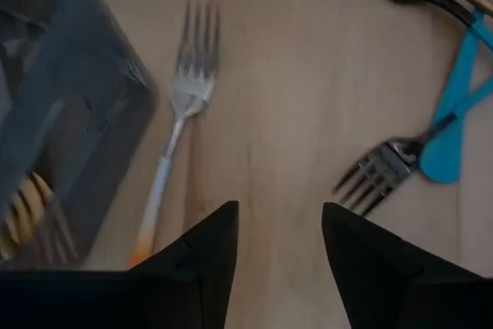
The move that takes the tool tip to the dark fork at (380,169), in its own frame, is 2.0 inches to the right, 0.2 inches up and 1.6 inches forward.
